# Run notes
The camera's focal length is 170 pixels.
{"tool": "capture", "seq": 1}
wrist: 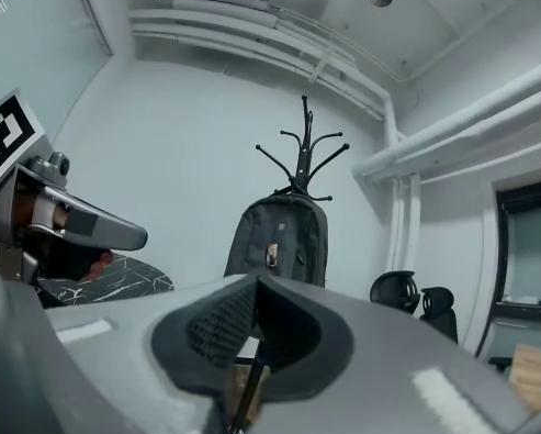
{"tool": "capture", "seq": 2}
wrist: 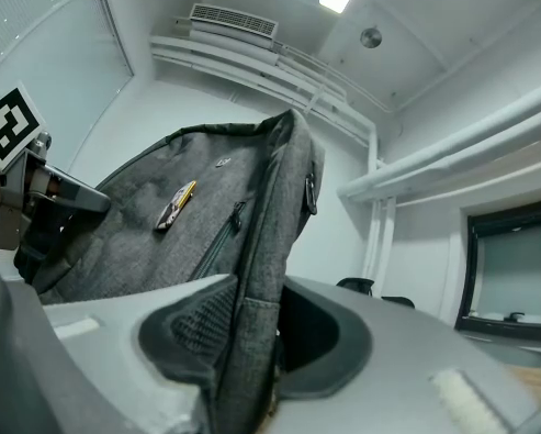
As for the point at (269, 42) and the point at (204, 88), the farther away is the point at (204, 88).
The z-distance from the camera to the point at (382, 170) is 1.3 metres.
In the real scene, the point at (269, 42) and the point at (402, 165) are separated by 1.7 metres, point to point.
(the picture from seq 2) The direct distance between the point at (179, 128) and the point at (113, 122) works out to 0.8 metres.
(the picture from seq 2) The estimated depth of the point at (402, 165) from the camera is 1.1 metres.
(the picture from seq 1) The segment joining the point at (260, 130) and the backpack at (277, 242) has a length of 1.2 metres.
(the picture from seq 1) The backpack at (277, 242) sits 0.5 metres from the camera.
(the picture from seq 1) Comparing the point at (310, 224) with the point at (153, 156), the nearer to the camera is the point at (310, 224).
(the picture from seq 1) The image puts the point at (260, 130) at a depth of 1.4 metres.
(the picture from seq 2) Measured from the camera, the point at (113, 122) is 1.2 metres away.
